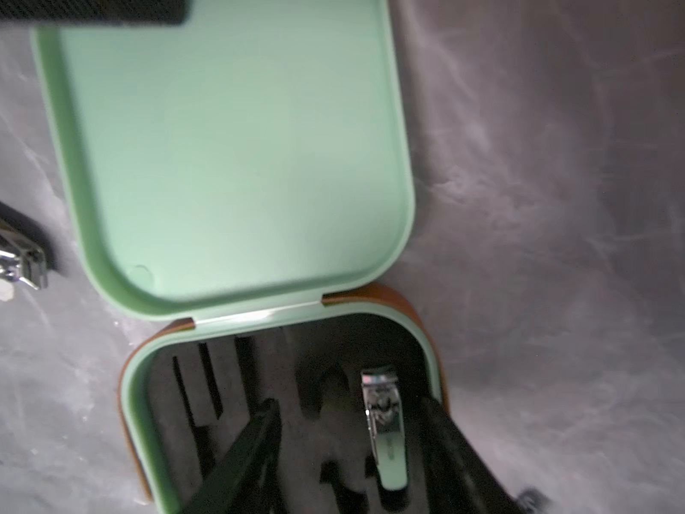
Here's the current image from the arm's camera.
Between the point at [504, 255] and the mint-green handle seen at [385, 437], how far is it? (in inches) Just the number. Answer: 3.0
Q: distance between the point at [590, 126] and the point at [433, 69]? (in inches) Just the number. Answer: 2.2
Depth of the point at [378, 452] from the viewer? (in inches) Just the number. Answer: 4.2
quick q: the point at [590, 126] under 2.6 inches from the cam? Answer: no
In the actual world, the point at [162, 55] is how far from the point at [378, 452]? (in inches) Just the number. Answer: 5.7
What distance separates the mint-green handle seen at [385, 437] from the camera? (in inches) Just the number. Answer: 4.2
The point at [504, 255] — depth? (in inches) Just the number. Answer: 4.3
